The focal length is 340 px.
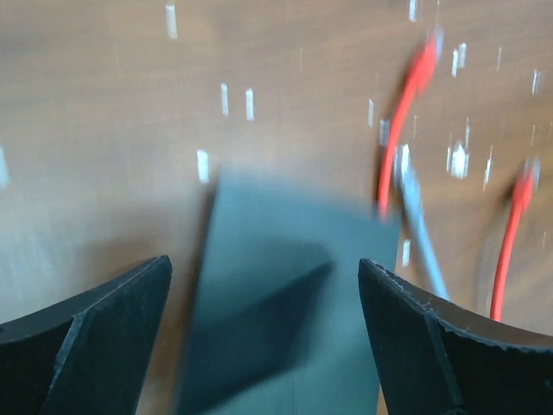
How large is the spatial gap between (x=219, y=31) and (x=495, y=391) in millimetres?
189

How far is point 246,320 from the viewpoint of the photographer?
0.153 metres

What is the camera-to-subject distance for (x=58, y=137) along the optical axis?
0.148 m

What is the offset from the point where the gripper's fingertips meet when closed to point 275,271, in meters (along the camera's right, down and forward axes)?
(0.005, 0.004, 0.007)

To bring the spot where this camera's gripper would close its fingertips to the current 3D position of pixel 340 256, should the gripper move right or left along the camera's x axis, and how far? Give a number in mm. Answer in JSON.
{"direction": "right", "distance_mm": 38}

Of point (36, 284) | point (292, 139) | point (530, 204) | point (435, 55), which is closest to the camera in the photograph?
point (36, 284)

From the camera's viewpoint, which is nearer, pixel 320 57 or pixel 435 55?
pixel 320 57

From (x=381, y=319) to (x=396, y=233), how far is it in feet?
0.302

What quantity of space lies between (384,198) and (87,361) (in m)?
0.169

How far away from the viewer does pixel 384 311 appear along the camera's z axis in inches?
4.40

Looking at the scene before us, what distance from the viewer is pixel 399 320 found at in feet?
0.323

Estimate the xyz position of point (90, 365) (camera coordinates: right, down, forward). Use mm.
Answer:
(-49, 40, 85)

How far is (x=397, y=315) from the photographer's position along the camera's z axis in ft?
0.331

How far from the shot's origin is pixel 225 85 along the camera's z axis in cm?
17.8

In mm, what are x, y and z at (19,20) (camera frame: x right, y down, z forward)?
(-115, -83, 146)

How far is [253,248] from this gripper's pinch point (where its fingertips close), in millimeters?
9

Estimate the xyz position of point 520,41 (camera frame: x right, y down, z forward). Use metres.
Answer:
(0.194, -0.137, 0.271)

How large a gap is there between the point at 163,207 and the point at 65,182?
4.3 cm

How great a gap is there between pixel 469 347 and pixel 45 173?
167 millimetres

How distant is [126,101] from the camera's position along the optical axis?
0.160 metres

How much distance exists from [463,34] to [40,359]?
0.304 metres

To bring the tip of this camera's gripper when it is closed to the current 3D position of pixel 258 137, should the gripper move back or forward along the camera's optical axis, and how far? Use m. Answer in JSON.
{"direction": "forward", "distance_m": 0.035}

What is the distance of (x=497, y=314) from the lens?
0.220 metres

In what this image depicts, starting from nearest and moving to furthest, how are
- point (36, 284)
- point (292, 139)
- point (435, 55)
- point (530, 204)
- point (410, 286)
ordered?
point (410, 286), point (36, 284), point (292, 139), point (435, 55), point (530, 204)

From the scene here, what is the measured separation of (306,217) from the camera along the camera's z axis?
163 millimetres

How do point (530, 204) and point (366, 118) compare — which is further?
point (530, 204)

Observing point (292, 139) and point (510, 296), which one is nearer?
point (292, 139)
